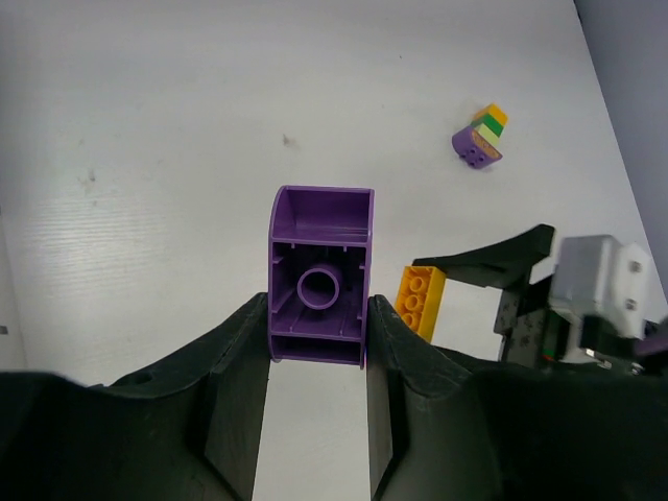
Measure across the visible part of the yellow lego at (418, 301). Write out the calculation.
Actual size ≈ 3.6 cm
Opposite edges: (397, 296), (438, 306)
Apparent size = √((438 - 397)² + (306 - 296)²) = 42 px
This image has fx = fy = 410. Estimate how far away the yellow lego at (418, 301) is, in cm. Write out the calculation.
Depth = focal length · actual size / apparent size = 410 · 3.6 / 42 = 35.1 cm
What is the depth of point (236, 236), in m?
0.397
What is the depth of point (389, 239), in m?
0.471
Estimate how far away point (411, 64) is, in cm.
53.5
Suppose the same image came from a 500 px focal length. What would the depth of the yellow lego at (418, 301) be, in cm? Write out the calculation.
Depth = focal length · actual size / apparent size = 500 · 3.6 / 42 = 42.9 cm
